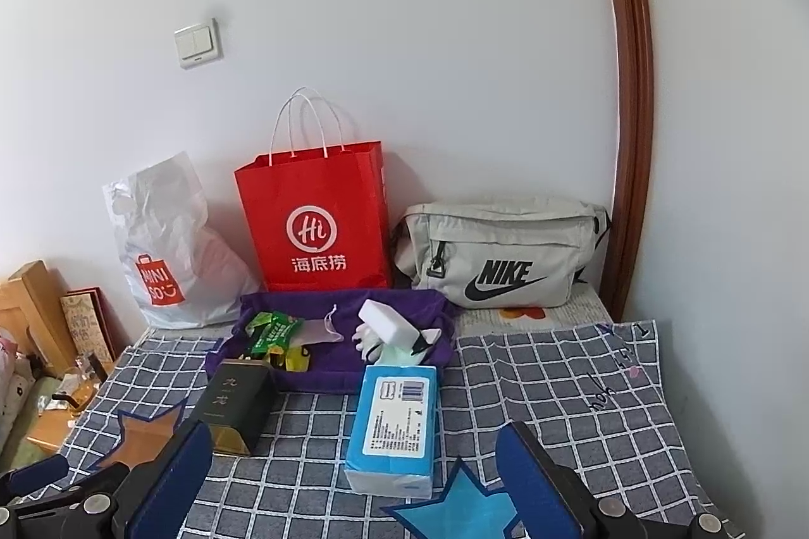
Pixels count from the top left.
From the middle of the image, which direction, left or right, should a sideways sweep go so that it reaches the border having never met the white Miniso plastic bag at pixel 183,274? right
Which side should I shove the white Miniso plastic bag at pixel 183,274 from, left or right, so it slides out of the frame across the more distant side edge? left
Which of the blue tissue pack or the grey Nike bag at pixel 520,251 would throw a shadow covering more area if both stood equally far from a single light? the grey Nike bag
